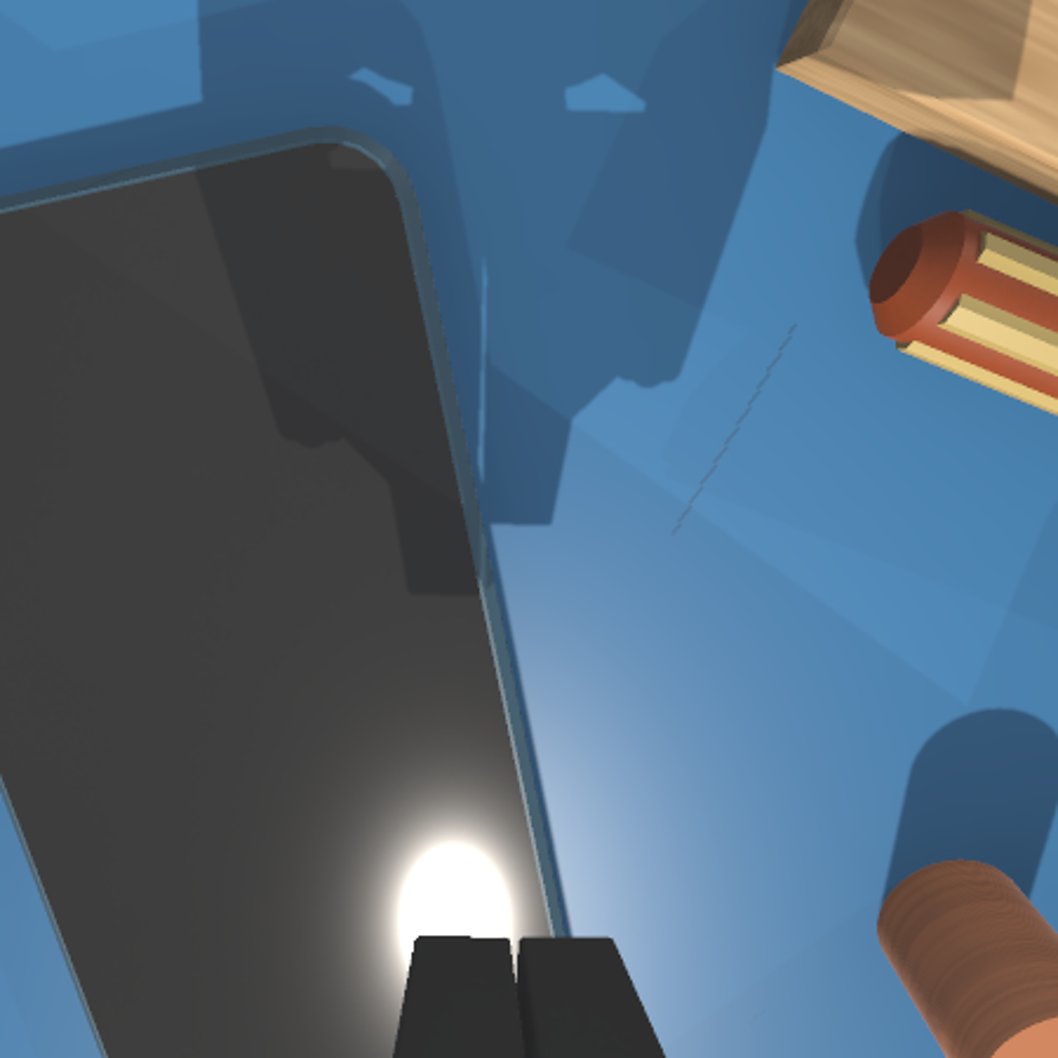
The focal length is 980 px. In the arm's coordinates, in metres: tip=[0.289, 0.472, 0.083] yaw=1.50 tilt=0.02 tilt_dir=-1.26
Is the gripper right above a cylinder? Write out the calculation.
Cylinder: at (995, 972)
Spot straight below the gripper: (487, 780)
Offset right in the picture ≈ 0.068 m
Offset up in the picture ≈ -0.019 m
Picture right, in the arm's axes = (cos(yaw), sin(yaw)) = (cos(1.50), sin(1.50)) = (0.071, 0.997)
Picture up, in the arm's axes = (-sin(yaw), cos(yaw)) = (-0.997, 0.071)
Move = offset right × picture right + offset up × picture up = 0.068 × (0.071, 0.997) + (-0.019) × (-0.997, 0.071) = (0.024, 0.066) m
Goal = tip + move = (0.289, 0.472) + (0.024, 0.066) = (0.313, 0.538) m
Length of the move = √(0.024² + 0.066²) = 0.070 m
Lined up (within 0.02 m)? 0.070 ≥ 0.02, so no
